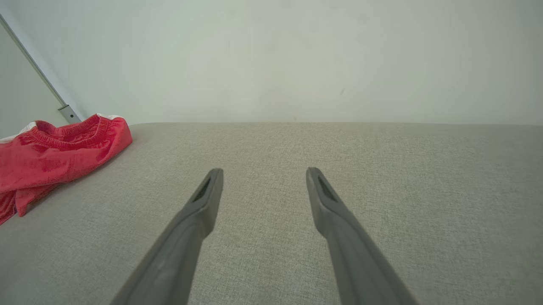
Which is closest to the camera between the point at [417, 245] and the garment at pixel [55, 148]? the point at [417, 245]
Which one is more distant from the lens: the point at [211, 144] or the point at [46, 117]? the point at [46, 117]
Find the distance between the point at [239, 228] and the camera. 21.1 cm
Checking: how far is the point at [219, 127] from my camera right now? 42.6 cm
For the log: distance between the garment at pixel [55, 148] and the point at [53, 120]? 65.1 cm
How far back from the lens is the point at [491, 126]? 29.1 cm
